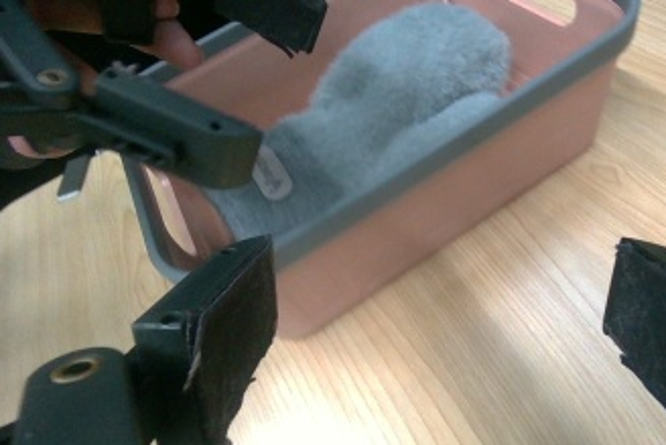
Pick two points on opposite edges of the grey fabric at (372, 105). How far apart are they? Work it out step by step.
Actual size ~ 20.0 cm
Endpoints: (218, 206), (494, 27)
Size in the image = sqrt((494 - 218)**2 + (206 - 27)**2) = 329 px
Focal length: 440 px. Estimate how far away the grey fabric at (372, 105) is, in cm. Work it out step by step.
Depth = focal length * actual size / size in the image = 440 * 20.0 / 329 = 26.7 cm
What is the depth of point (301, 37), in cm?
18.4
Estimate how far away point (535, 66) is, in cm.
31.1
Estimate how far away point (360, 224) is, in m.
0.201
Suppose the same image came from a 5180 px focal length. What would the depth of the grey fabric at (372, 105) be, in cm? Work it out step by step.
Depth = focal length * actual size / size in the image = 5180 * 20.0 / 329 = 314.9 cm
